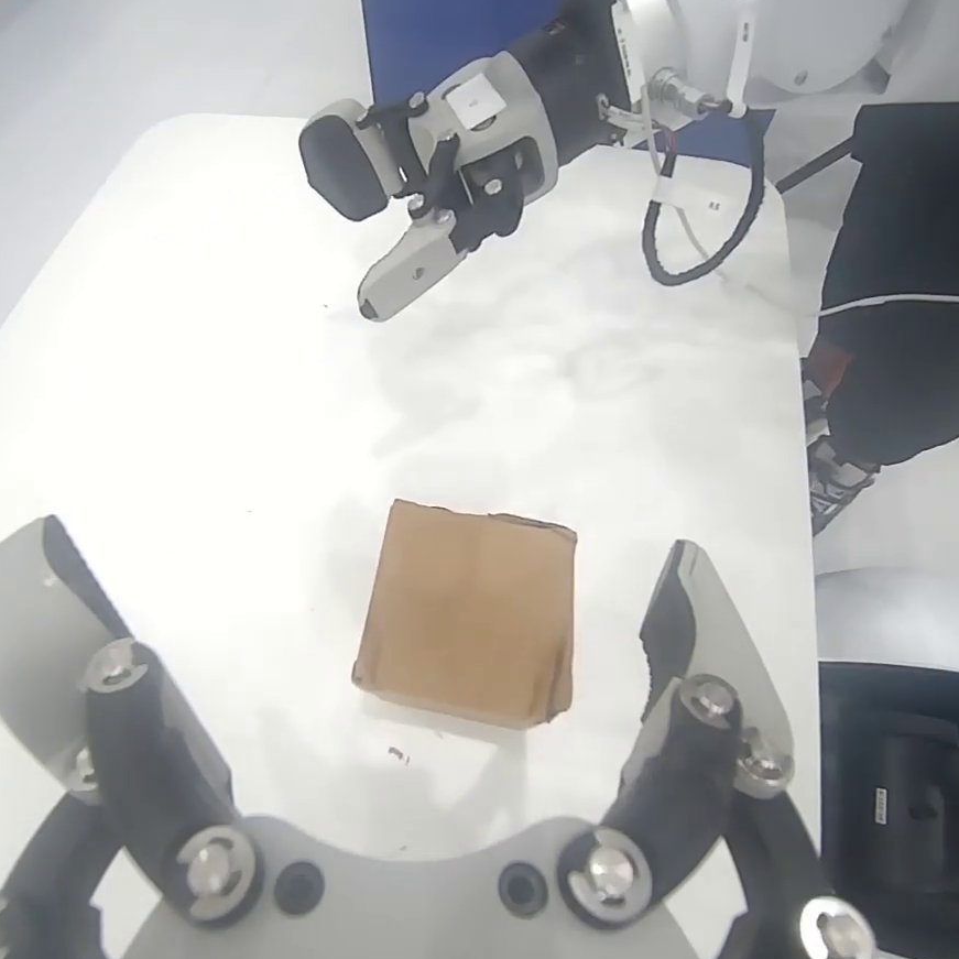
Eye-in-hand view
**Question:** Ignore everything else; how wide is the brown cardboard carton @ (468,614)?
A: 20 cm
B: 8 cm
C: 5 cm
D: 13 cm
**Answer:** B

